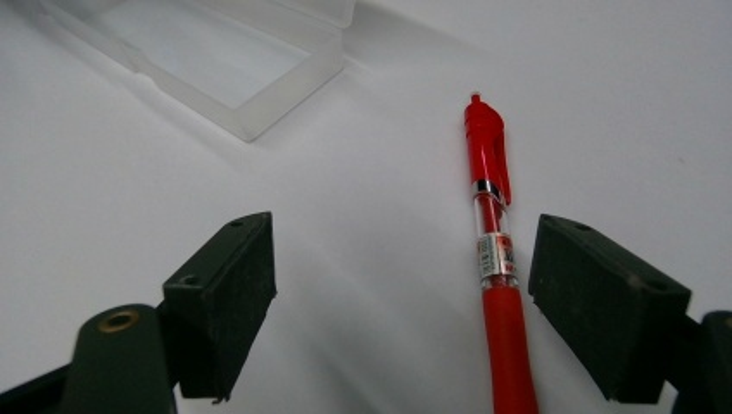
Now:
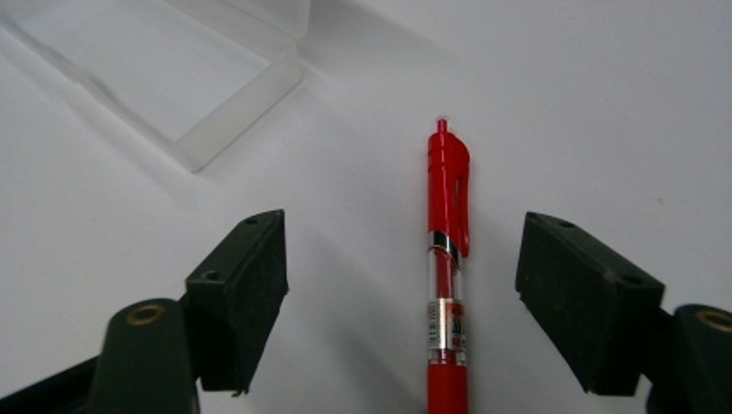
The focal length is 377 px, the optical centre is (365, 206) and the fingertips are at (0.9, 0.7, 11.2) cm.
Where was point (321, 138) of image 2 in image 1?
[365, 114]
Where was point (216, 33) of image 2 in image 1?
[262, 32]
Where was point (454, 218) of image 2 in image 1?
[495, 170]
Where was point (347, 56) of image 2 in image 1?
[384, 50]
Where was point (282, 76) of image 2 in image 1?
[327, 63]
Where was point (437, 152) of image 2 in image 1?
[473, 119]
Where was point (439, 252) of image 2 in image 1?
[483, 196]
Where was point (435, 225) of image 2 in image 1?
[478, 176]
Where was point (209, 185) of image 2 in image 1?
[263, 153]
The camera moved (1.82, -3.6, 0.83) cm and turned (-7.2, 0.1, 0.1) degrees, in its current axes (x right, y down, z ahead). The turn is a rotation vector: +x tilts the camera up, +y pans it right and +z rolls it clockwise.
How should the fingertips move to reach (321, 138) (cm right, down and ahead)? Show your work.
Same point in image 1: (365, 114)
Lens distortion: small
Without the rotation = (365, 114) rotated by (7.2, -0.1, -0.1) degrees = (364, 62)
Shift in y = 62 − 138 = -76 px
Pixels from centre = 62 − 206 = -144 px
Depth = (focal length × move down − pixels from centre × move ahead) / shift = (377 × (-3.6) − (-144) × 0.83) / (-76) = (-1357.2 − (-119.52)) / (-76) = -1237.68 / (-76) = 16.3 cm
Right of the camera = (x − centre x) × depth / focal length = (321 − 365) × 16.3 / 377 = -1.9 cm
Down from the camera = (y − centre y) × depth / focal length = (138 − 206) × 16.3 / 377 = -2.9 cm
From the fingertips = (right, down, depth) − fingertips = (-1.9, -2.9, 16.3) − (0.9, 0.7, 11.2) = (-2.8, -3.6, 5.1) cm
Between the fingers? no
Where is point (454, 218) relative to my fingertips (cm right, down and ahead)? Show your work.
Same point in image 1: (495, 170)
Lens distortion: small
Without the rotation = (495, 170) rotated by (7.2, -0.1, -0.1) degrees = (497, 121)
Shift in y = 121 − 218 = -97 px
Pixels from centre = 121 − 206 = -85 px
Depth = (focal length × move down − pixels from centre × move ahead) / shift = (377 × (-3.6) − (-85) × 0.83) / (-97) = (-1357.2 − (-70.55)) / (-97) = -1286.65 / (-97) = 13.3 cm
Right of the camera = (x − centre x) × depth / focal length = (454 − 365) × 13.3 / 377 = 3.1 cm
Down from the camera = (y − centre y) × depth / focal length = (218 − 206) × 13.3 / 377 = 0.4 cm
From the fingertips = (right, down, depth) − fingertips = (3.1, 0.4, 13.3) − (0.9, 0.7, 11.2) = (2.2, -0.3, 2.1) cm
Between the fingers? no
